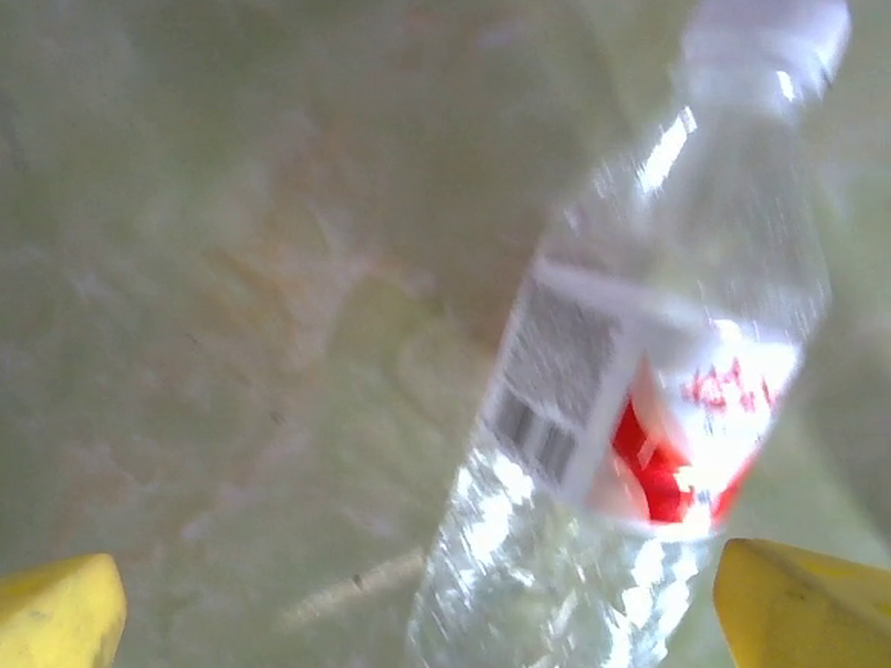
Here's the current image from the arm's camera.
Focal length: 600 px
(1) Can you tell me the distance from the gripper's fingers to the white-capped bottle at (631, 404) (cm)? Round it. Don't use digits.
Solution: Seven centimetres
